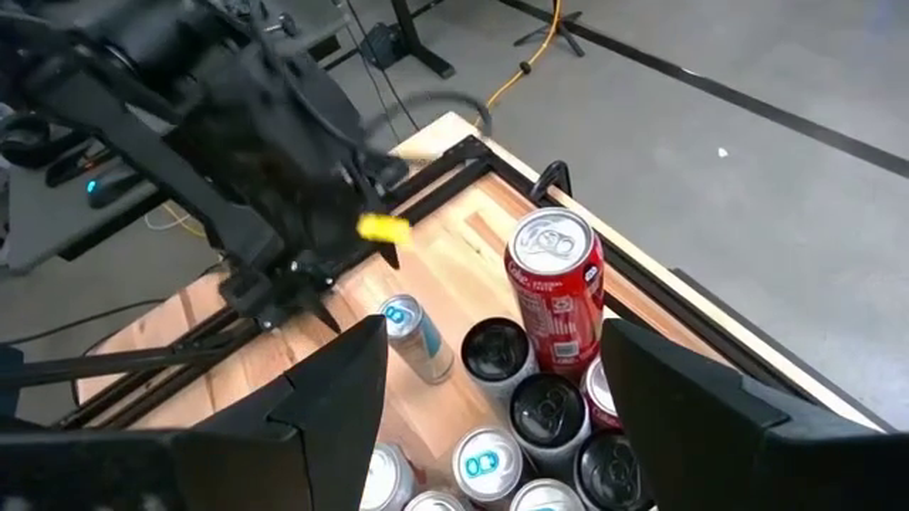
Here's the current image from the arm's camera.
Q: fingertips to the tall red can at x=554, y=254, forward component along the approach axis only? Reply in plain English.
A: The approach depth from the fingertips to the tall red can at x=554, y=254 is about 17.3 centimetres.
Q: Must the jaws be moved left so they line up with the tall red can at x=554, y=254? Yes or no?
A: No.
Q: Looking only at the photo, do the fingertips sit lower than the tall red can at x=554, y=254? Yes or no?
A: Yes.
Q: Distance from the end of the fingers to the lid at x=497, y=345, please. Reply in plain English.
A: Right now, the lid at x=497, y=345 is 25.8 centimetres from the gripper tips.
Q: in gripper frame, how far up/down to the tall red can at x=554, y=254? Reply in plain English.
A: In the gripper's frame, the vertical correction needed to align with the tall red can at x=554, y=254 is 4.5 centimetres down.
